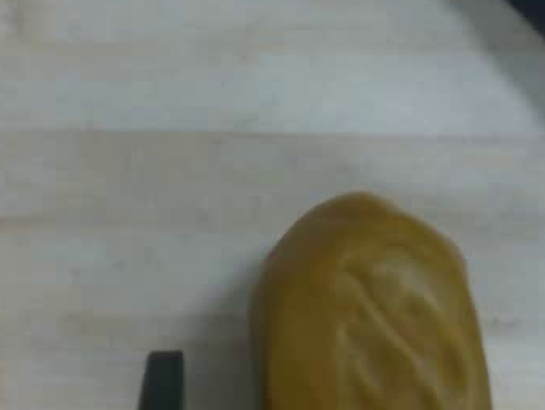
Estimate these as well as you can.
Q1. What is the depth value of the small potato @ <377, 369>? Measure in inches. Tell me briefly.
A1. Estimated at 7.3 inches.

Q2. From where the camera sits, does the spot at <220, 383> lie nearer than the spot at <371, 340>? (Y/N)
A2. N.

Q3. Estimate the true distance between the spot at <371, 340> and the small potato @ <377, 369>. Measure in inches. Tell me briefly.
A3. Somewhere around 0.2 inches.

Q4. does the camera sit more than 15 inches from the spot at <353, 0>
(Y/N)
A4. N.

Q5. What is the distance between the camera and the spot at <444, 91>? Measure in inches. Tell me briefly.
A5. I'd say 10.1 inches.

Q6. Is it the spot at <134, 205> or the spot at <410, 391> that's closer to the camera? Tell me briefly.
A6. the spot at <410, 391>

Q7. how far away is the spot at <504, 5> from the camera in this shot
Measure in inches. Tell me briefly.
A7. 10.4 inches.

